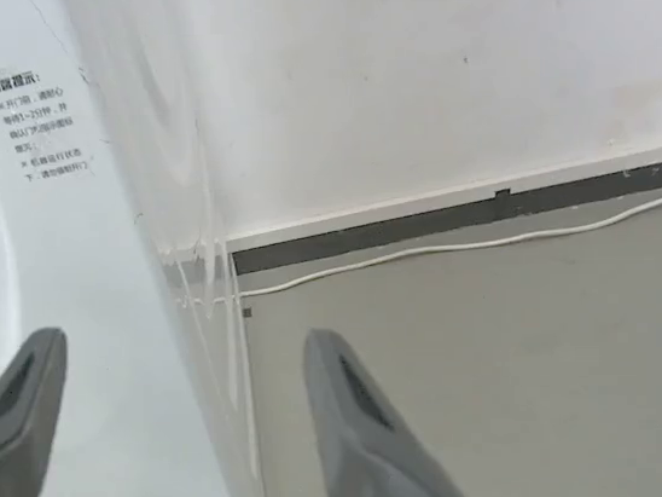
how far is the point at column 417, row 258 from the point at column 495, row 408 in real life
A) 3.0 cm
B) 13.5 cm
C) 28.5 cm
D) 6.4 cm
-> C
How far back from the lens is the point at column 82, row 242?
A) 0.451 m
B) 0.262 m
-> B
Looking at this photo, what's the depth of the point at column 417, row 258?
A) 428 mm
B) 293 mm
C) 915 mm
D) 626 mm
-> C
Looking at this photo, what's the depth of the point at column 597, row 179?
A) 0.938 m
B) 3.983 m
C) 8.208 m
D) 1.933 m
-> A
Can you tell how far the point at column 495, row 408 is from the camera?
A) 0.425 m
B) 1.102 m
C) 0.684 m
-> C
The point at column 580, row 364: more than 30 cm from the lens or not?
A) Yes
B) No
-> A
